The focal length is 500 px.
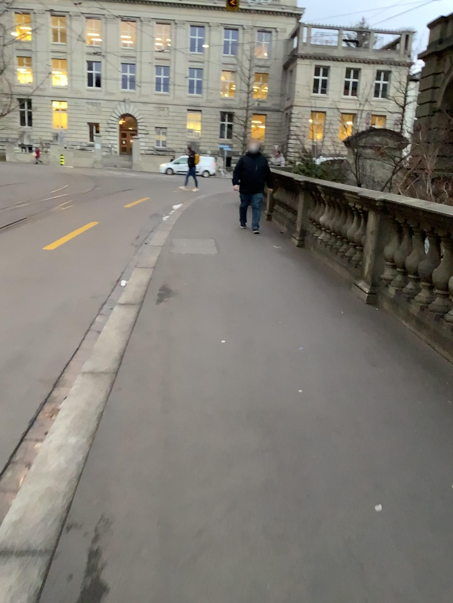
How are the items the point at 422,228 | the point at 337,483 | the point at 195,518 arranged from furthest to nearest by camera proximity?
the point at 422,228, the point at 337,483, the point at 195,518

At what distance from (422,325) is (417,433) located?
4.95 feet

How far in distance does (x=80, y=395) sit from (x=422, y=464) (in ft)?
6.30

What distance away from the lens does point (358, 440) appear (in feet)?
8.49

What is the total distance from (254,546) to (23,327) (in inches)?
124

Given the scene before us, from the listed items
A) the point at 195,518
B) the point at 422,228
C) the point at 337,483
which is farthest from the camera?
the point at 422,228

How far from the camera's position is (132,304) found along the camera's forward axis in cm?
480

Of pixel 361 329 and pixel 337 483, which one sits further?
pixel 361 329

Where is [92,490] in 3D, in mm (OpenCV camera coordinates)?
(-585, 855, 2184)

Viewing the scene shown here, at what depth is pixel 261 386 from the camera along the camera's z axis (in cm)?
315

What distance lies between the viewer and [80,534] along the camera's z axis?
1936 mm

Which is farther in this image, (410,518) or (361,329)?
(361,329)

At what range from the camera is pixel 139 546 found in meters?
1.86

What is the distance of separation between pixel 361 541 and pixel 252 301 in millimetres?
3114

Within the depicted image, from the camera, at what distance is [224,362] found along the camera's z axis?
3.49 metres

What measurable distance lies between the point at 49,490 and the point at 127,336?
73.1 inches

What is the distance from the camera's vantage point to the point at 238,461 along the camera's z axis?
2.40 m

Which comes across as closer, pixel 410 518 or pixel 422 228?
pixel 410 518

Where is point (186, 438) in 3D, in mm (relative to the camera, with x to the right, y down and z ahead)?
(-203, 743, 2584)

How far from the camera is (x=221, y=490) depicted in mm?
2197

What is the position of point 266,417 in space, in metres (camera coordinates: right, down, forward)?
(0.23, 0.69, 2.80)

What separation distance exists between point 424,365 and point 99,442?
2.31 metres

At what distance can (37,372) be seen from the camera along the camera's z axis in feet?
11.4
